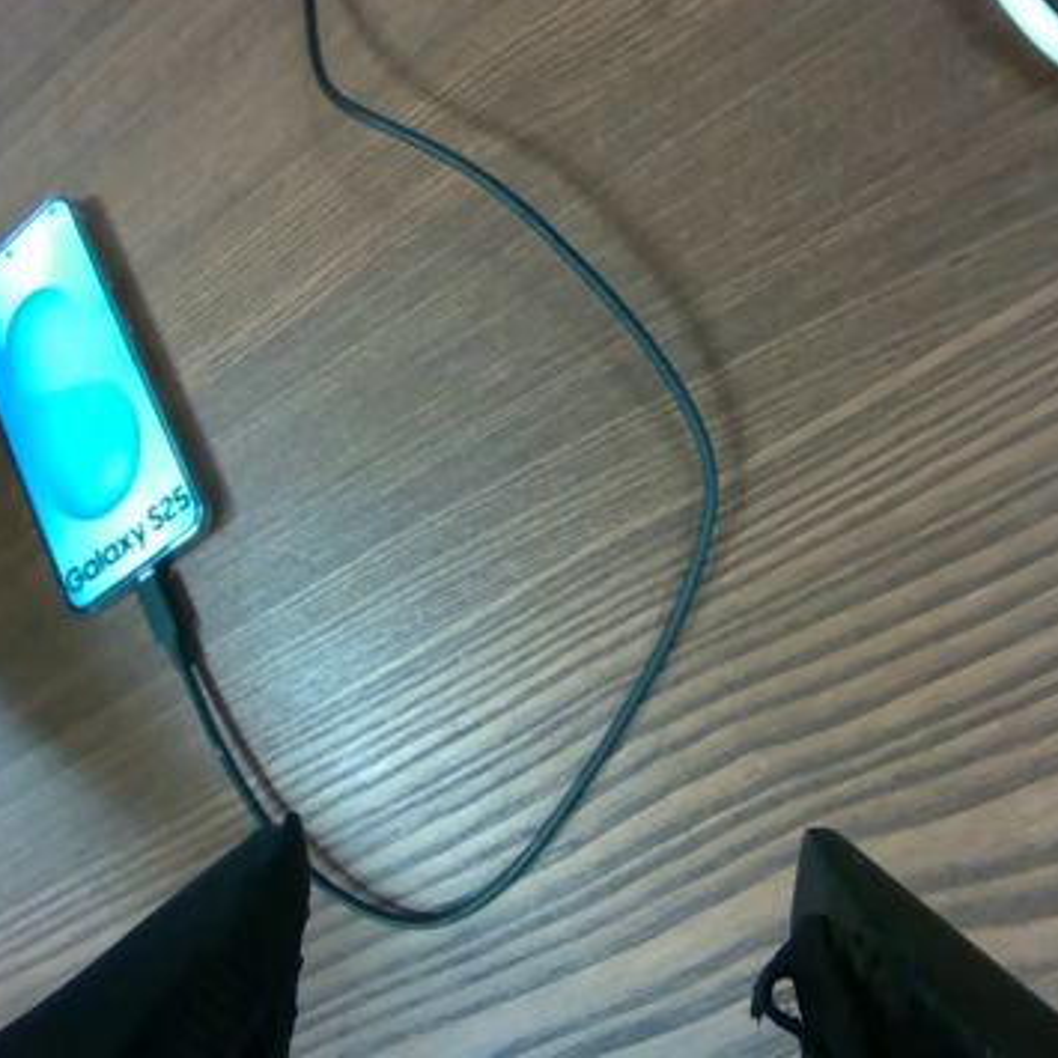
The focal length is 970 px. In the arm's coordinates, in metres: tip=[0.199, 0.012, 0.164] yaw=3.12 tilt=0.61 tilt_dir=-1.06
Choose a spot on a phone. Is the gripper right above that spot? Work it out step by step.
Phone: pixel (117, 505)
Spot straight below the gripper: (773, 705)
Offset right in the image ≈ -0.224 m
Offset up in the image ≈ 0.061 m
Image right, in the arm's axes = (cos(yaw), sin(yaw)) = (cos(3.12), sin(3.12)) = (-1.000, 0.022)
Image up, in the arm's axes = (-sin(yaw), cos(yaw)) = (-0.022, -1.000)
Move = offset right · image right + offset up · image up = -0.224 · (-1.000, 0.022) + 0.061 · (-0.022, -1.000) = (0.223, -0.066) m
Target = tip + move = (0.199, 0.012) + (0.223, -0.066) = (0.422, -0.054) m
Length of the move = √(0.223² + (-0.066)²) = 0.233 m
Lined up (within 0.02 m)? 0.233 ≥ 0.02, so no
